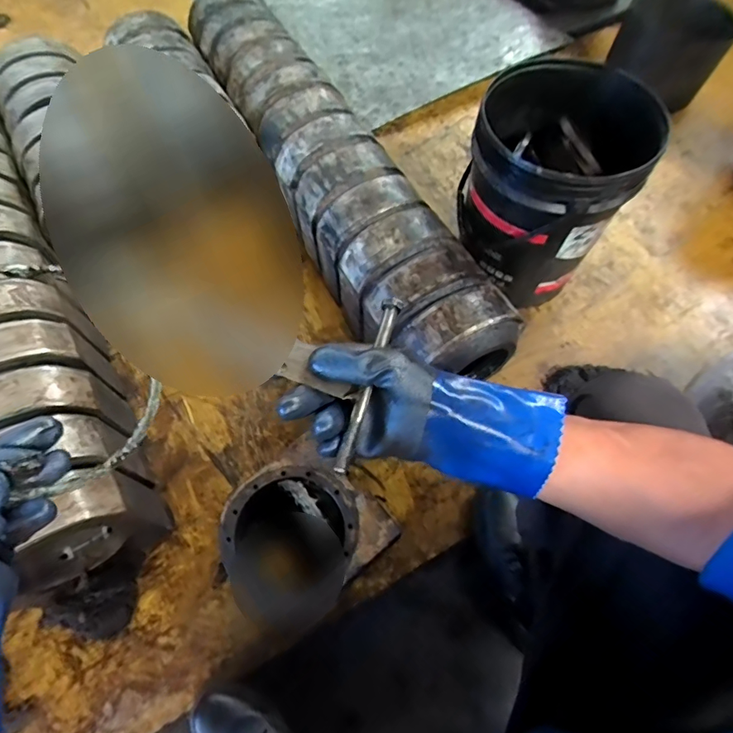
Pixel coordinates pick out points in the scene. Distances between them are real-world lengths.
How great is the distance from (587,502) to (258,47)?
4.024ft

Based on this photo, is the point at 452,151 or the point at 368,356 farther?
the point at 452,151

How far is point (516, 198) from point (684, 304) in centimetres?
60.9

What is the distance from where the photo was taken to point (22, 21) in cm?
176.0

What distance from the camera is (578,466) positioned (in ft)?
1.16

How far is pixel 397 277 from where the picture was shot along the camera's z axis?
0.81 meters

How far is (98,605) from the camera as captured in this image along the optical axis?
746 millimetres

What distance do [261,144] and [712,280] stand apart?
1.15 m

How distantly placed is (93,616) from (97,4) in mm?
2187

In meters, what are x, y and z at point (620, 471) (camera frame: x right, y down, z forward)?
(0.184, 0.077, 0.340)

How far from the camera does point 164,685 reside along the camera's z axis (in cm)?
73.3

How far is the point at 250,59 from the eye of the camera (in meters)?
1.11

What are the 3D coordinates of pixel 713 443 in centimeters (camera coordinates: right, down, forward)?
(25.8, 5.8, 34.8)

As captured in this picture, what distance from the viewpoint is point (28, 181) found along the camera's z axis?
0.99 metres

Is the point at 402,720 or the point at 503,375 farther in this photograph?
the point at 503,375

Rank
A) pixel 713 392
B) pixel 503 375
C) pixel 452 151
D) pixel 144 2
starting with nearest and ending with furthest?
1. pixel 713 392
2. pixel 503 375
3. pixel 452 151
4. pixel 144 2

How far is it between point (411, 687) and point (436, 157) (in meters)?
1.26

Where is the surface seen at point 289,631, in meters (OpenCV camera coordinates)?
(-0.126, 0.432, 0.762)

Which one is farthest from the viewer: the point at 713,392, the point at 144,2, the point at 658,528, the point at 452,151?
the point at 144,2

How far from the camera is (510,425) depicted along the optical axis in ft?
1.12

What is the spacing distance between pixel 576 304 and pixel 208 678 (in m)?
1.05

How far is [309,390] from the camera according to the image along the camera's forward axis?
36.8cm

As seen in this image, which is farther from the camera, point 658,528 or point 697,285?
point 697,285
